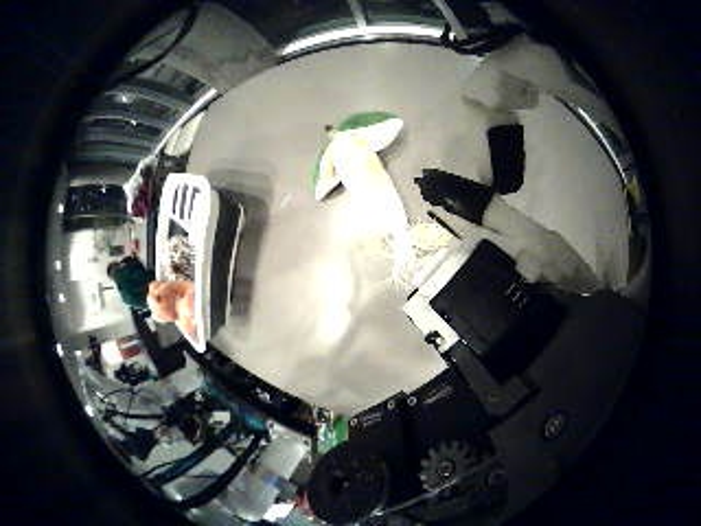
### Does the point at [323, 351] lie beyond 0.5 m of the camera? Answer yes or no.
no

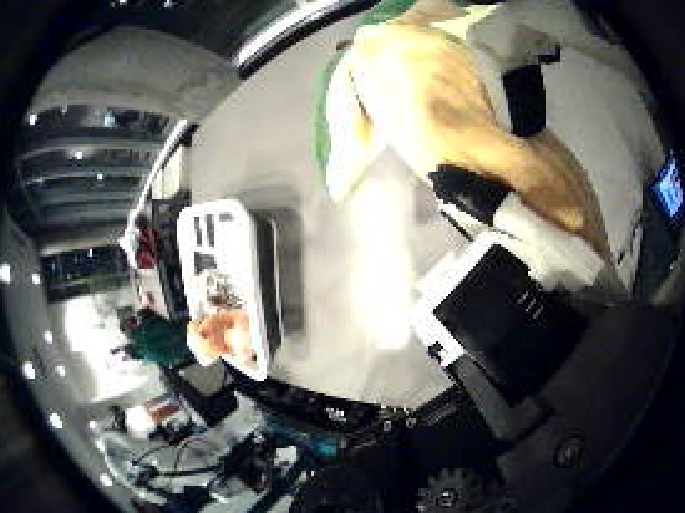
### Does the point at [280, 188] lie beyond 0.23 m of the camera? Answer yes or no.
yes

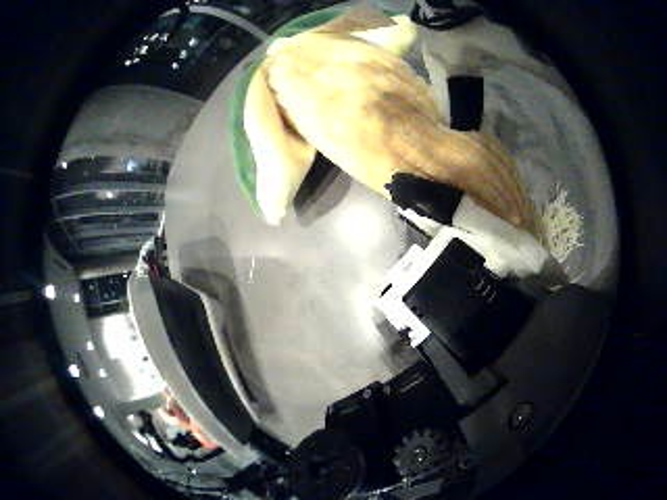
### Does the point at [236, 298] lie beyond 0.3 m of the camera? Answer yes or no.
no

